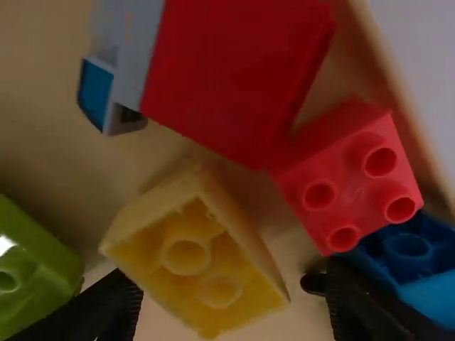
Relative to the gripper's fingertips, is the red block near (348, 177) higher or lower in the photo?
higher

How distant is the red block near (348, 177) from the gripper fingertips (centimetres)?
5.0

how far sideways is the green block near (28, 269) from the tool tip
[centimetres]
left by 6.1

